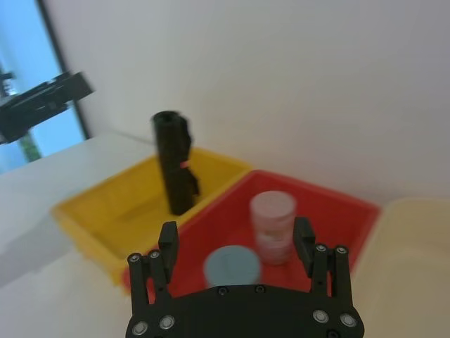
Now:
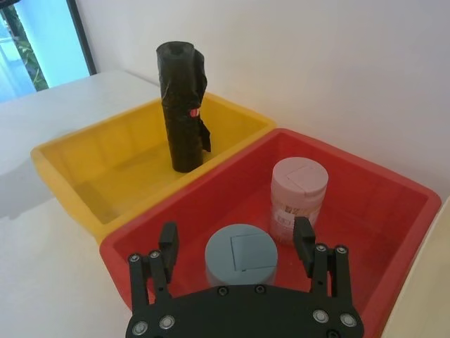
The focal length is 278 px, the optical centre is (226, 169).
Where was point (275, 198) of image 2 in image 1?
[256, 225]
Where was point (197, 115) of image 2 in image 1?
[186, 167]
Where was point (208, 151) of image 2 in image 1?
[198, 194]
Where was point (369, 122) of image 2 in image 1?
[325, 158]
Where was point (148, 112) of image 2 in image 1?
[145, 167]
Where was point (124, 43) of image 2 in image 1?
[116, 110]
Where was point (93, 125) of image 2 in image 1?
[101, 183]
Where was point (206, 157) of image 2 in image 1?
[196, 200]
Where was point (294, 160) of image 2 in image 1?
[267, 194]
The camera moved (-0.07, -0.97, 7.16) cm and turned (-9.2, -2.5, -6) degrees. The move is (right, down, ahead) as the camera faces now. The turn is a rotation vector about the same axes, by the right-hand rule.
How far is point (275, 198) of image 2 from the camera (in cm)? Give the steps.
Match in image 1: (256, 225)
Lens distortion: small
Corrected for the turn = (256, 225) rotated by (9.2, 2.5, 6) degrees = (264, 183)
Shift in y = 183 − 198 = -15 px
Pixels from centre = 183 − 169 = 14 px
Depth = (focal length × move down − pixels from centre × move ahead) / shift = (278 × (-0.97) − 14 × 7.16) / (-15) = (-269.66 − 100.24) / (-15) = -369.9 / (-15) = 24.7 cm
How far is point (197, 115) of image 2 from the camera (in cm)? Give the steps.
Match in image 1: (186, 167)
Lens distortion: small
Corrected for the turn = (186, 167) rotated by (9.2, 2.5, 6) degrees = (201, 119)
Shift in x = 201 − 197 = 4 px, too small to triangulate
Estimated depth ≈ 32.8 cm
